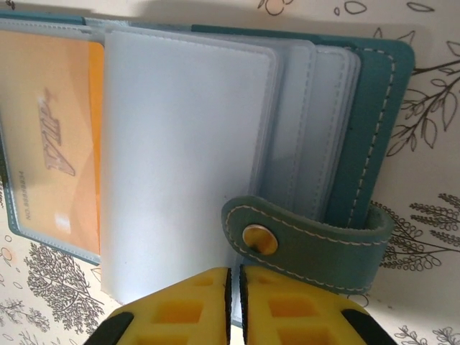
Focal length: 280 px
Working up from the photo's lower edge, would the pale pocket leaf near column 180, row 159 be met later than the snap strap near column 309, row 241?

yes

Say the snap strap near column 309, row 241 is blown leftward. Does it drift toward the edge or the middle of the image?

the middle

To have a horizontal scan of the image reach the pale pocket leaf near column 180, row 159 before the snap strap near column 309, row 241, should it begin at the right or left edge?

left

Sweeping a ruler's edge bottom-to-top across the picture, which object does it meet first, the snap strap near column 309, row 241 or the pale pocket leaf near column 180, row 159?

the snap strap

